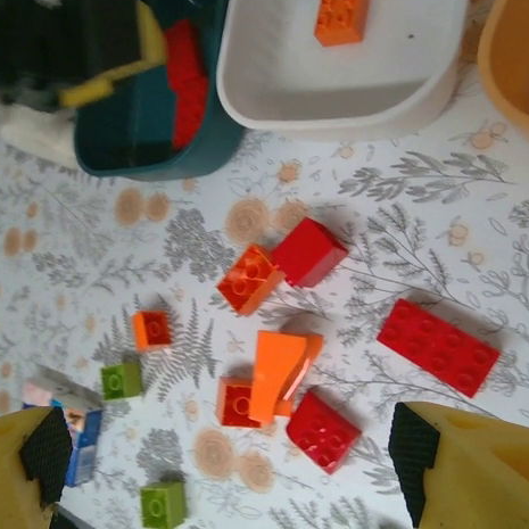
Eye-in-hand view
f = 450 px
> From the camera's view, which side of the long red brick at <438, 345> should I push, right or left, to slide it toward the loose legos at <281, 371>?
right
> Does moving the loose legos at <281, 371> a short way to the left in the image take it farther from the long red brick at <438, 345>?
yes
